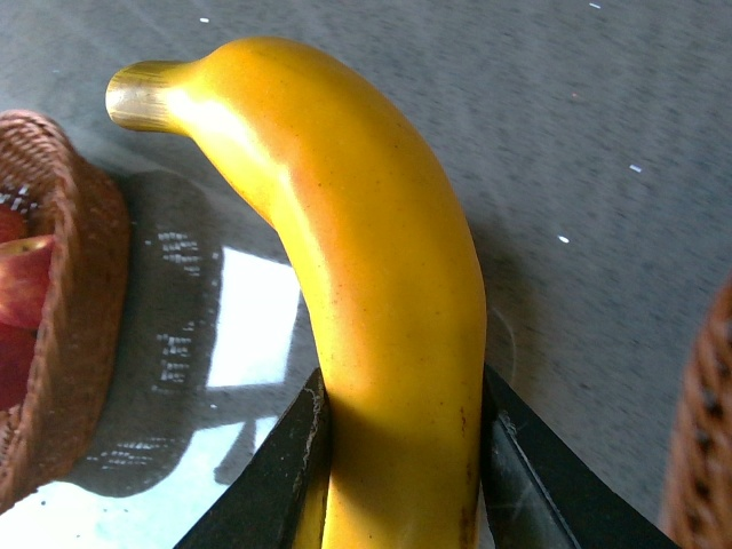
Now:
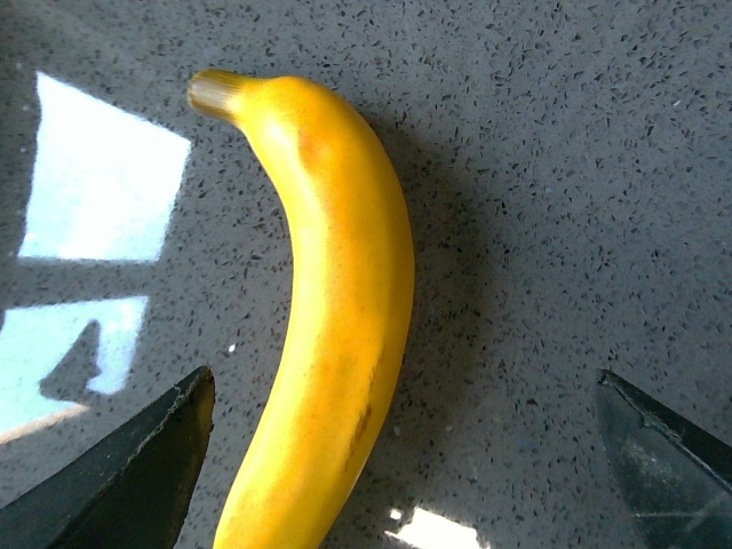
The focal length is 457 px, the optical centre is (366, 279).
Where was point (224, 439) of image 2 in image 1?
hidden
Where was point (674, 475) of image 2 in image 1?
on the gripper
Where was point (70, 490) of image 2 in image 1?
on the gripper
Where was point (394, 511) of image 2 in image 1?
hidden
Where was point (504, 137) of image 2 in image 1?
[511, 207]
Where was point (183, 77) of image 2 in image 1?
hidden
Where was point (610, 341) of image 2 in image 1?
[613, 322]
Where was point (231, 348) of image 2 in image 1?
hidden
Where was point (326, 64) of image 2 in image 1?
hidden
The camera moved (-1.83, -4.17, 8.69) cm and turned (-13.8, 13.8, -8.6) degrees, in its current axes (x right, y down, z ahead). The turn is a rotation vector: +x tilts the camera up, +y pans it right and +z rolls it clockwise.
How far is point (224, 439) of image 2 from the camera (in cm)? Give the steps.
Match in image 1: hidden, so can't triangulate
Depth ≈ 18.1 cm
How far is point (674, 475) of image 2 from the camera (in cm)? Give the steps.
Match in image 1: it moves with the camera, so can't triangulate
Depth ≈ 7.7 cm
